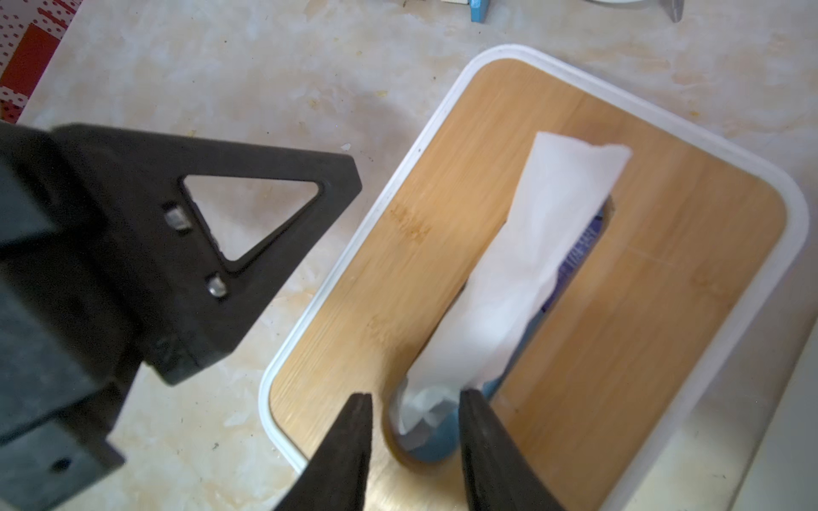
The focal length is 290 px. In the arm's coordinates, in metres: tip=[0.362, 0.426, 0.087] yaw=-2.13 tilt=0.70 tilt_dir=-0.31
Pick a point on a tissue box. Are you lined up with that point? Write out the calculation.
Tissue box: at (641, 309)
Where the gripper would land if lowered vertically: (416, 409)
Gap right in the image ≈ 0.076 m
Gap up in the image ≈ 0.032 m
Image right, in the arm's axes = (cos(yaw), sin(yaw)) = (cos(-2.13), sin(-2.13)) = (-0.531, -0.848)
Image up, in the arm's axes = (-sin(yaw), cos(yaw)) = (0.848, -0.531)
Move = gap right × image right + gap up × image up = 0.076 × (-0.531, -0.848) + 0.032 × (0.848, -0.531) = (-0.013, -0.081) m
Goal = tip + move = (0.362, 0.426) + (-0.013, -0.081) = (0.349, 0.345) m
Length of the move = √((-0.013)² + (-0.081)²) = 0.082 m
Lined up (within 0.02 m)? 0.082 ≥ 0.02, so no
